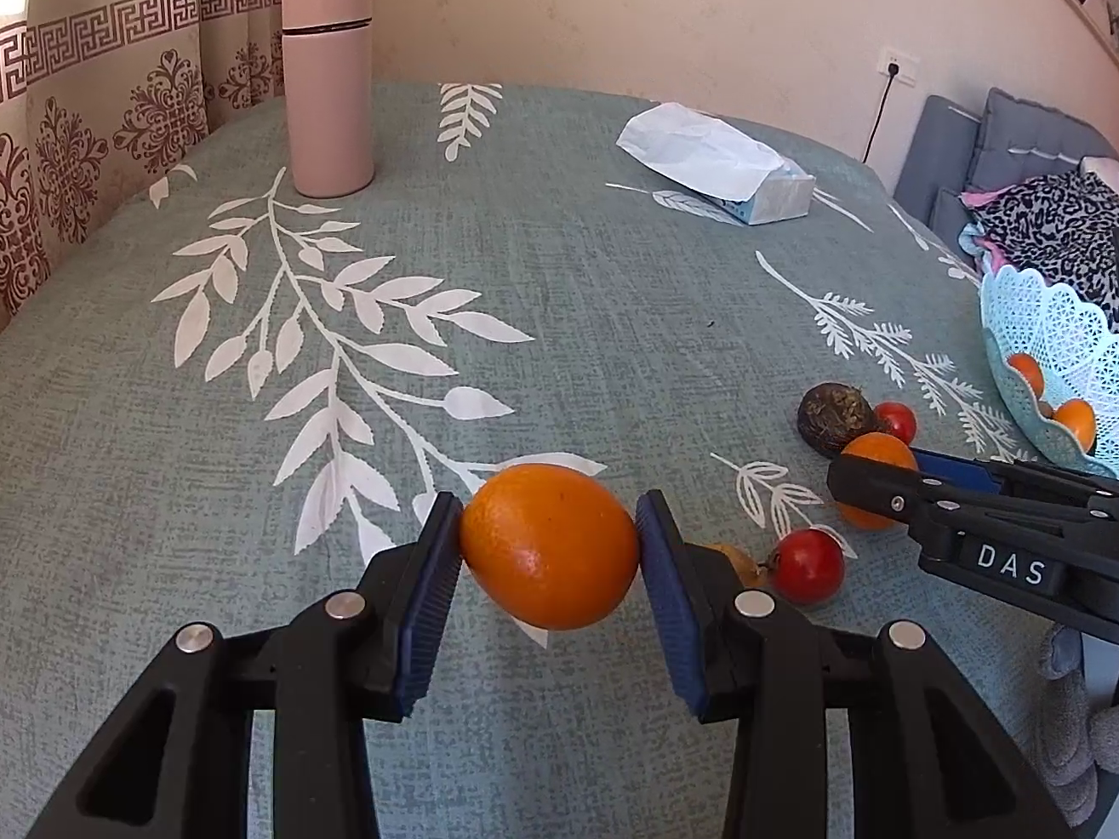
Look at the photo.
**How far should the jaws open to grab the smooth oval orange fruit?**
The estimated width of the smooth oval orange fruit is 4.0 cm.

